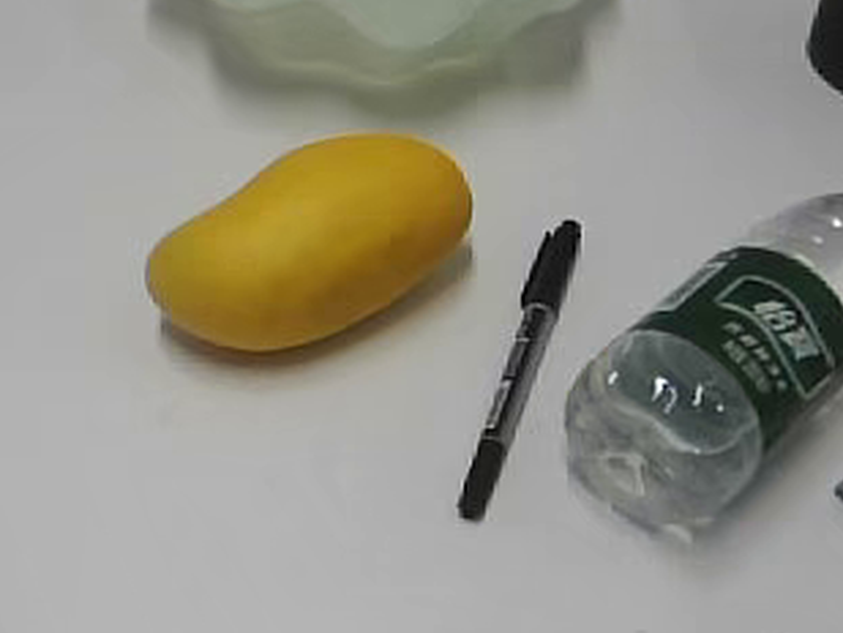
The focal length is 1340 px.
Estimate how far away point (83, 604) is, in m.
0.402
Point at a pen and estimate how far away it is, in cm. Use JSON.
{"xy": [549, 271], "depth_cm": 48.5}
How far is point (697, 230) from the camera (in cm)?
51.4
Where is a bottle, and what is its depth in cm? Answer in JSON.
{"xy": [683, 405], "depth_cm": 39.4}
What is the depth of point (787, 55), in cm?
58.8
